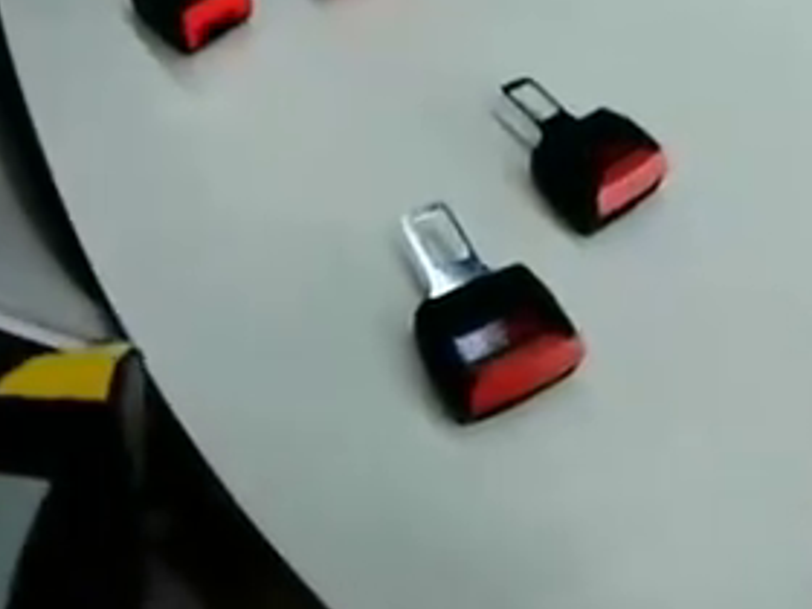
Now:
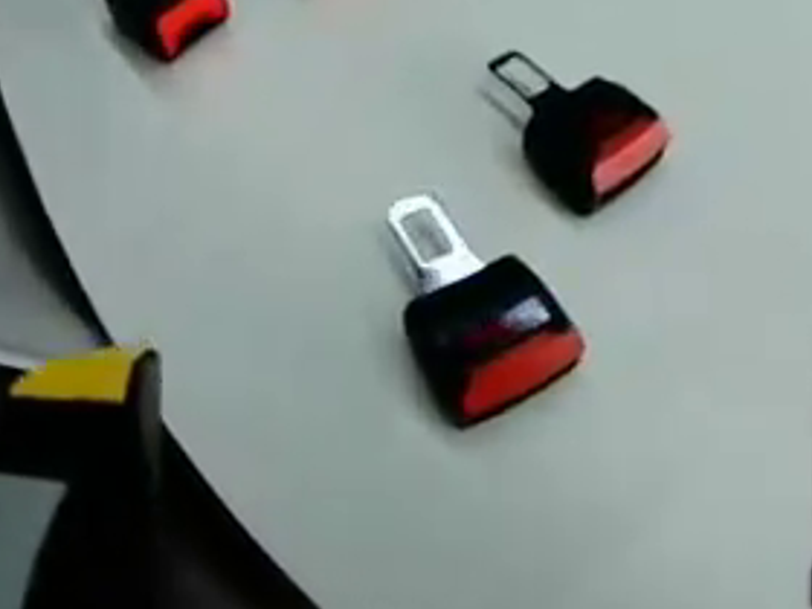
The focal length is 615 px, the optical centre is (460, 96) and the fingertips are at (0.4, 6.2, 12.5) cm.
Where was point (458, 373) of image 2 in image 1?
[465, 374]
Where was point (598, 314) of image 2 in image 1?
[599, 326]
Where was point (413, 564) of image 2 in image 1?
[413, 555]
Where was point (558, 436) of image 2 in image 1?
[558, 440]
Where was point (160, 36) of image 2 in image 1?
[184, 28]
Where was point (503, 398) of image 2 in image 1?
[506, 399]
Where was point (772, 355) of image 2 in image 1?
[763, 379]
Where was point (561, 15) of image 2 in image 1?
[569, 48]
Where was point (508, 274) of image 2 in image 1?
[517, 281]
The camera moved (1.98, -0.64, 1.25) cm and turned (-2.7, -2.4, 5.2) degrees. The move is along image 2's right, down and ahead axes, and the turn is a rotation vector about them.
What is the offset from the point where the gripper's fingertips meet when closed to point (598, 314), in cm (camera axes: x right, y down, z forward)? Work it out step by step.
Match in image 1: (599, 326)
Lens distortion: large, but it mostly cancels out here
With the camera's turn undone = (599, 326) rotated by (2.7, 2.4, -5.2) degrees = (643, 281)
Disparity in x = 643 - 598 = 45 px
Pixels from centre = 643 - 460 = 183 px
Depth = (focal length * move right - pixels from centre * move ahead) / disparity = (615 * 1.98 - 183 * 1.25) / 45 = (1217.7 - 228.75) / 45 = 988.95 / 45 = 22.0 cm
Right of the camera ~ 5.3 cm
Down from the camera ~ 8.3 cm
Offset = (right, down, depth) - fingertips = (5.3, 8.3, 22.0) - (0.4, 6.2, 12.5) = (4.9, 2.1, 9.5) cm
Would closing now pinch that exact spot? no
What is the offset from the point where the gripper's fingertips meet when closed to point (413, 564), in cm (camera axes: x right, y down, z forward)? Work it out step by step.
Match in image 1: (413, 555)
Lens distortion: too large to triangulate
Depth by eye ~ 15.5 cm
Right of the camera ~ -1.5 cm
Down from the camera ~ 15.0 cm
Offset = (right, down, depth) - fingertips = (-1.5, 15.0, 15.5) - (0.4, 6.2, 12.5) = (-1.9, 8.8, 3.0) cm
Would closing now pinch that exact spot? no
